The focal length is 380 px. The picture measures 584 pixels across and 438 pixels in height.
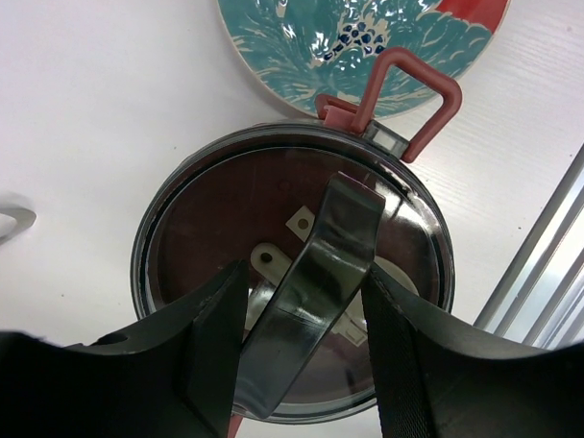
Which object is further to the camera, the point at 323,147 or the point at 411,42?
the point at 411,42

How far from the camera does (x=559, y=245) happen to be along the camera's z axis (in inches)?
12.96

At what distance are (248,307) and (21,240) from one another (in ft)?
1.021

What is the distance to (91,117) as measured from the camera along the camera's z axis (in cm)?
33.2

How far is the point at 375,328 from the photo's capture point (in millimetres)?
118

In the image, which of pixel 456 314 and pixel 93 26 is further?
pixel 456 314

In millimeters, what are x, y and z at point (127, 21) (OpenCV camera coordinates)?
(-135, -162, 308)

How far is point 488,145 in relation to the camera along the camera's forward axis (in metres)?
0.311

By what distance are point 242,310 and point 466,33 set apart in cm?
26.3

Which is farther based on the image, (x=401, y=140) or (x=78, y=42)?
(x=78, y=42)

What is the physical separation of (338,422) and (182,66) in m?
0.386

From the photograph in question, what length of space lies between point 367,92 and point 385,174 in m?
0.032

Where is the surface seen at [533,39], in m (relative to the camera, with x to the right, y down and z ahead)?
(0.189, -0.140, 0.287)

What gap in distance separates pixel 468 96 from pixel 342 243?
0.795ft

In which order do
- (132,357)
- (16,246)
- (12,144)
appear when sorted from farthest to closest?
1. (16,246)
2. (12,144)
3. (132,357)

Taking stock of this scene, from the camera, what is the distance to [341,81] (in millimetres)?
294

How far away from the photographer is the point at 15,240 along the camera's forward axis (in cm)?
37.1

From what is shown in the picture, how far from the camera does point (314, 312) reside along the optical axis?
0.127 m

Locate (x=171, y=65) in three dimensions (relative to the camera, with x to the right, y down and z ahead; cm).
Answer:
(-10.1, -12.8, 31.4)

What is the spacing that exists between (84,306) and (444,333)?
0.400 meters

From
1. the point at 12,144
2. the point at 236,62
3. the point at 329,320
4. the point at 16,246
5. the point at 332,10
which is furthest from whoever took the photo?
the point at 16,246

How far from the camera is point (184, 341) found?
76 mm

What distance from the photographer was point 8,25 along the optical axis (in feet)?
1.036
